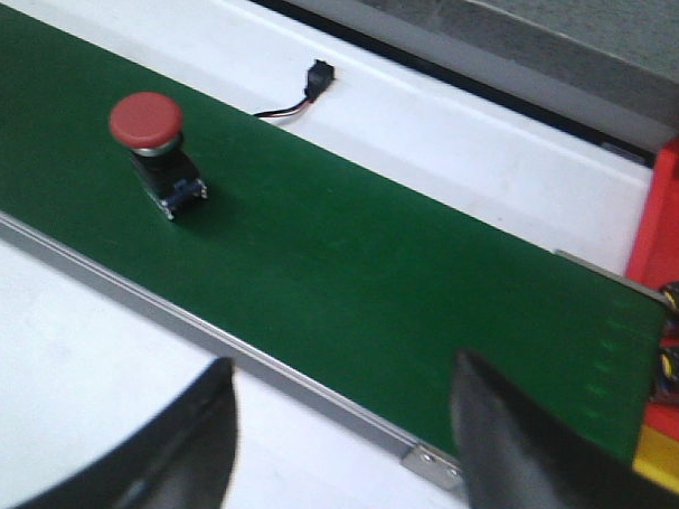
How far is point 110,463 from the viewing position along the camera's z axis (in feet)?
0.25

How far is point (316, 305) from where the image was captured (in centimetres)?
33.4

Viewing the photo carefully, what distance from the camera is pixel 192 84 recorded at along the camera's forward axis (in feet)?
1.65

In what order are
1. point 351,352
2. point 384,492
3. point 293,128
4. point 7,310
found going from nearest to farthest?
point 351,352, point 384,492, point 7,310, point 293,128

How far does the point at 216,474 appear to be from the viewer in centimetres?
9.6

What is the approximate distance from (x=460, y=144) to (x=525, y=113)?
0.250 ft

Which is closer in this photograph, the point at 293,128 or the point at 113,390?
the point at 113,390

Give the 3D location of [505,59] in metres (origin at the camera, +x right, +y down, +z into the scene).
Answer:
(0.141, -0.166, 0.469)

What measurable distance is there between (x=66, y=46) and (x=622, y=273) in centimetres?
46.2

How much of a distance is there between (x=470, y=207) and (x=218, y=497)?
38.8 centimetres

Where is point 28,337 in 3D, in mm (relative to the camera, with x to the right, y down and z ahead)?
(-216, 57, 388)

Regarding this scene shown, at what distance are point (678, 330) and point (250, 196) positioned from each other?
30.7 centimetres

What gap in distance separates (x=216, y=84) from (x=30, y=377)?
28.7 cm

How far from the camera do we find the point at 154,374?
14.97 inches

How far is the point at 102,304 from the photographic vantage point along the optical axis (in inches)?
15.81

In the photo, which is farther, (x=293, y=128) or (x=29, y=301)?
(x=293, y=128)

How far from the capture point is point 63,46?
1.380 ft

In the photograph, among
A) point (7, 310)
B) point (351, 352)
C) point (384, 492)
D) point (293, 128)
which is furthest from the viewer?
point (293, 128)

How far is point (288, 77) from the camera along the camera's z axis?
512 millimetres

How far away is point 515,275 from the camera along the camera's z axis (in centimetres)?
35.0

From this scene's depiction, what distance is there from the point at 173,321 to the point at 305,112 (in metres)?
0.22

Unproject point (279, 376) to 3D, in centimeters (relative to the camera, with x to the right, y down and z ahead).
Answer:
(-4.2, 8.4, 38.3)

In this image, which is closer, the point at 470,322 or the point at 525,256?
the point at 470,322
